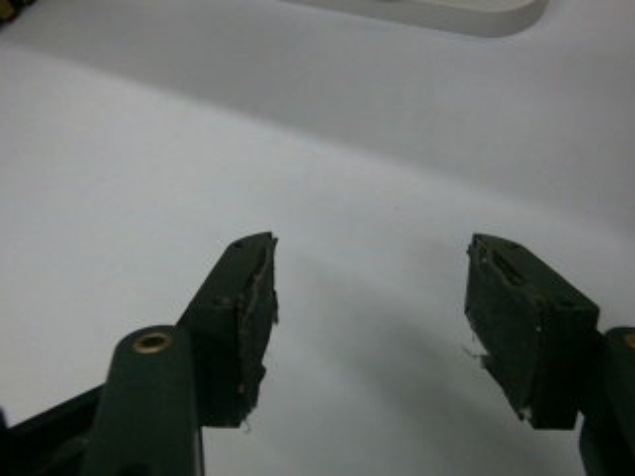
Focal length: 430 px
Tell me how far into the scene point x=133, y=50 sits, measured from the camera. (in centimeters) 22.5 cm
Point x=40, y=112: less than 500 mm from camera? Yep
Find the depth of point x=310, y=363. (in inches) 5.1 in
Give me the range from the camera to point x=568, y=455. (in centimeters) 10.0 cm
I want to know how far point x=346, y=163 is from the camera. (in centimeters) 16.2 cm
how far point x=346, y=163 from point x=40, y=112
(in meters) 0.159 m
